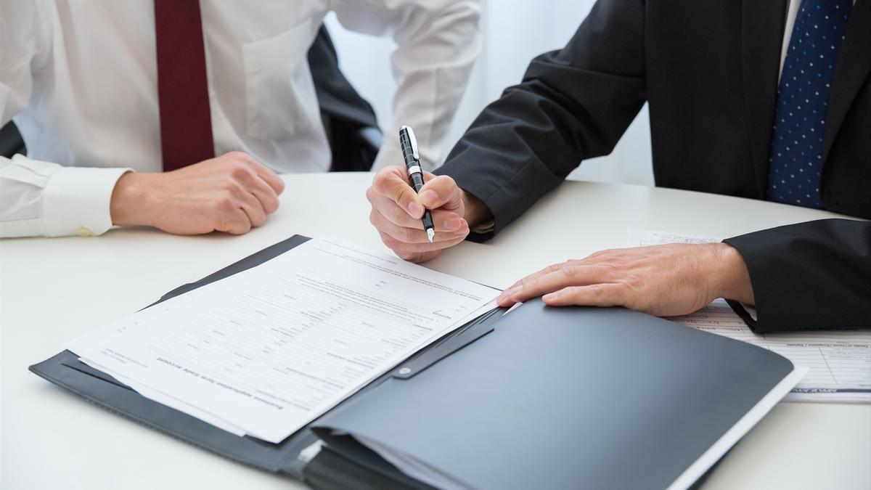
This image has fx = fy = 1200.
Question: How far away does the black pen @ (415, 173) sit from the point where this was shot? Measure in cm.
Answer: about 89.1 cm

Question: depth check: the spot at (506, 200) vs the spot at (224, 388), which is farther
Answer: the spot at (506, 200)

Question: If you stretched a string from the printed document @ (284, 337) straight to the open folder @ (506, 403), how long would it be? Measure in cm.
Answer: about 17.4 cm

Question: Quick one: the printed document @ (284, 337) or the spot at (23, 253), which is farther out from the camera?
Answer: the spot at (23, 253)

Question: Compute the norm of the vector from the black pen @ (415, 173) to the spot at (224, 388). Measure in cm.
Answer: about 24.0 cm

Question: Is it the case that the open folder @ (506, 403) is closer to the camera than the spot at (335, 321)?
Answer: yes

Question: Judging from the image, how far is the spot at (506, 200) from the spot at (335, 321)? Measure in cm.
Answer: about 21.9 cm

